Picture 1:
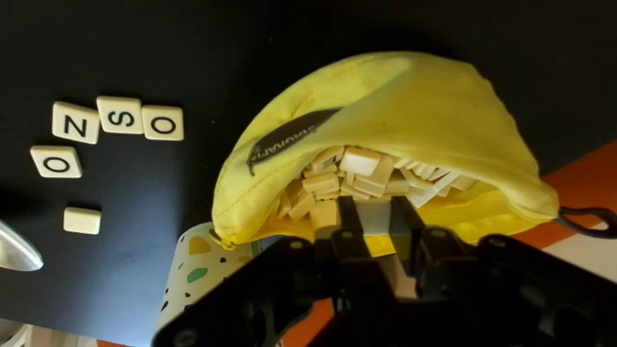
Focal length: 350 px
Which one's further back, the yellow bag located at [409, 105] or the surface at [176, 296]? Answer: Of the yellow bag located at [409, 105] and the surface at [176, 296], the one with the larger depth is the surface at [176, 296].
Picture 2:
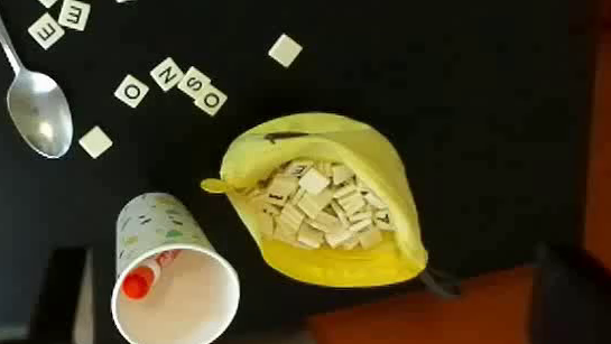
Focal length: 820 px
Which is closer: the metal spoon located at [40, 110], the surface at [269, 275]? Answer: For the metal spoon located at [40, 110] versus the surface at [269, 275], closer to the camera is the metal spoon located at [40, 110].
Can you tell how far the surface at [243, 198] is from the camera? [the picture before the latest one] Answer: The surface at [243, 198] appears at a camera distance of 16.4 centimetres.
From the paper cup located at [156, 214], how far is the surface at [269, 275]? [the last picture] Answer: The actual distance between the paper cup located at [156, 214] and the surface at [269, 275] is close to 14.7 centimetres.
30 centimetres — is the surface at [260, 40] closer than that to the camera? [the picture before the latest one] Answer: yes
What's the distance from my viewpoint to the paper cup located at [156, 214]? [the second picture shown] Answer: The paper cup located at [156, 214] sits 60.0 centimetres from the camera.
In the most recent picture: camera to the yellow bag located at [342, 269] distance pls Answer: The depth of the yellow bag located at [342, 269] is 68.0 centimetres.
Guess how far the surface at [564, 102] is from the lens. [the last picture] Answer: The camera sees the surface at [564, 102] at a depth of 72.1 centimetres.
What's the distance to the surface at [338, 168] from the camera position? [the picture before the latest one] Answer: From the lens, the surface at [338, 168] is about 20.3 centimetres away.
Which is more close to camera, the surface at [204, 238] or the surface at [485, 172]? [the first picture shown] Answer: Of the surface at [485, 172] and the surface at [204, 238], the one nearer the lens is the surface at [485, 172].
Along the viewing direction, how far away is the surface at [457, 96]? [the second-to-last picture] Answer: The image puts the surface at [457, 96] at a depth of 16.6 centimetres.
